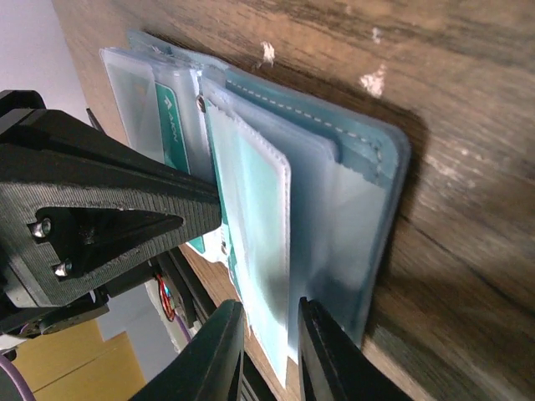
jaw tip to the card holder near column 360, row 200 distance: 5cm
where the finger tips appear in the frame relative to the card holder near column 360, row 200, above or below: below
